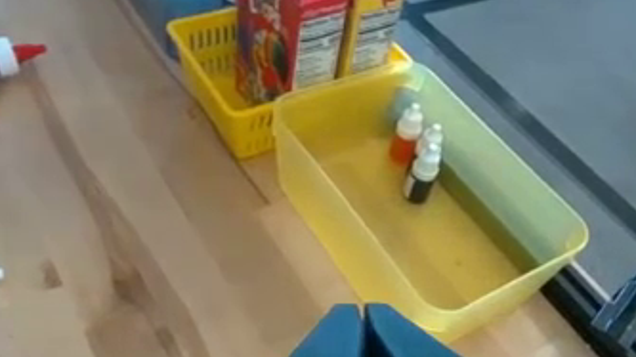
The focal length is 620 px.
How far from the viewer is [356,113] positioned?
0.459 metres

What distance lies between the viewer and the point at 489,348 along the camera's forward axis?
375 mm

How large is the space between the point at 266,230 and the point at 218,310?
69mm

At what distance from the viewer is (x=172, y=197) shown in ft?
1.387

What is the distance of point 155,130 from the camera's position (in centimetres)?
46.5

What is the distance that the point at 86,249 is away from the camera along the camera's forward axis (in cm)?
38.6

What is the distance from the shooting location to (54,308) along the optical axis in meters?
0.354

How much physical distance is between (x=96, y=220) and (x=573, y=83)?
1.944m

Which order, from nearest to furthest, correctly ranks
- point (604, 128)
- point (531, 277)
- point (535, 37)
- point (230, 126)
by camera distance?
point (531, 277)
point (230, 126)
point (604, 128)
point (535, 37)

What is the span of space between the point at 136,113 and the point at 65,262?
0.466 ft

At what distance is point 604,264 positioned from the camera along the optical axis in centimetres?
153.5

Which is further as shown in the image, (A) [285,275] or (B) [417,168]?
(B) [417,168]

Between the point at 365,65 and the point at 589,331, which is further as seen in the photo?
the point at 365,65

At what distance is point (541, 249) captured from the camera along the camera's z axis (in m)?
0.400

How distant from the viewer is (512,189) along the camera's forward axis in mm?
409

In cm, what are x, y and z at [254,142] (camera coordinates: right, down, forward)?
(-4.4, -2.5, 43.9)

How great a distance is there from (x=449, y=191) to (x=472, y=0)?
2.017 meters

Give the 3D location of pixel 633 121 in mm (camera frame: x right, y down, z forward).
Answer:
(982, -176, 1947)

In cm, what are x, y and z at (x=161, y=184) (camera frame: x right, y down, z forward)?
(-10.9, 0.5, 43.1)

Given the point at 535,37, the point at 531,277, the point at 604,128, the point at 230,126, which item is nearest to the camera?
the point at 531,277

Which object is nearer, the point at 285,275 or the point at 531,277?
the point at 531,277

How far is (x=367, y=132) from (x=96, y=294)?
0.229m

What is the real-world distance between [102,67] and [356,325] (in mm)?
464
